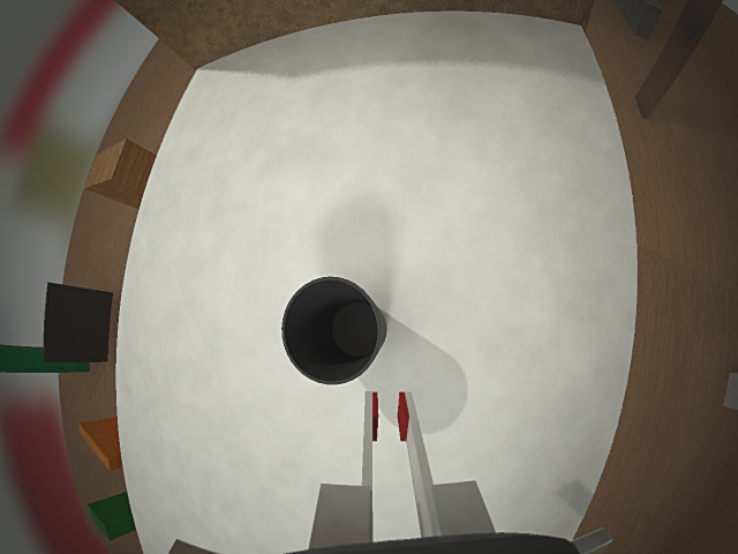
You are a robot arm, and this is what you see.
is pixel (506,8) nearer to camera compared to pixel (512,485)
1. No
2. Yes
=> 1
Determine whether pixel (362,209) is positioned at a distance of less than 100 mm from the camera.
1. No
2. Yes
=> 1
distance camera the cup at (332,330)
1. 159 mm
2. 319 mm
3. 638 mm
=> 2
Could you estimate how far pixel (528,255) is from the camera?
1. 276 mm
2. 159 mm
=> 1
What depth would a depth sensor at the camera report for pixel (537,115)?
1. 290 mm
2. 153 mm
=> 1
